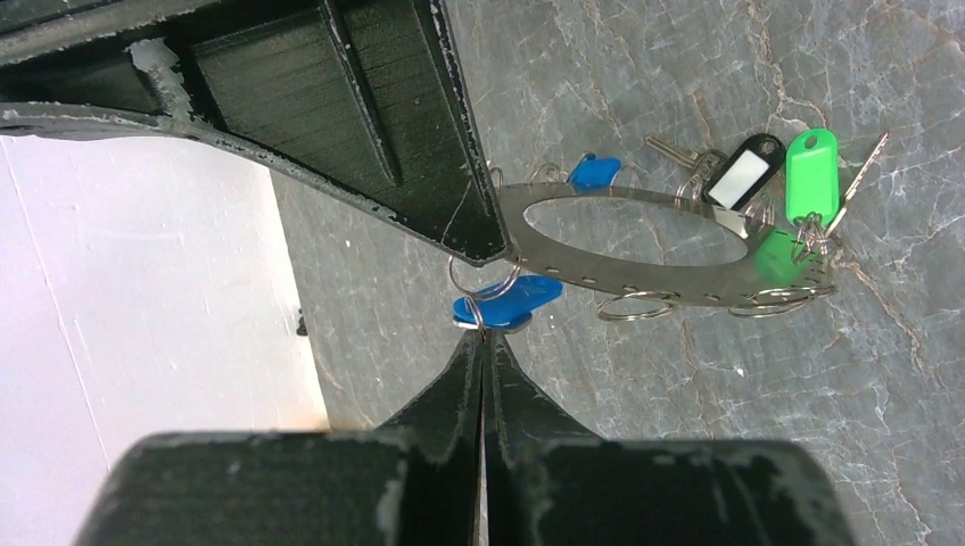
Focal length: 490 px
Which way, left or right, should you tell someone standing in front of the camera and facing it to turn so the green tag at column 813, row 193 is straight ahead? left
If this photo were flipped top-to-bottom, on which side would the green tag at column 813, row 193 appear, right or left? right
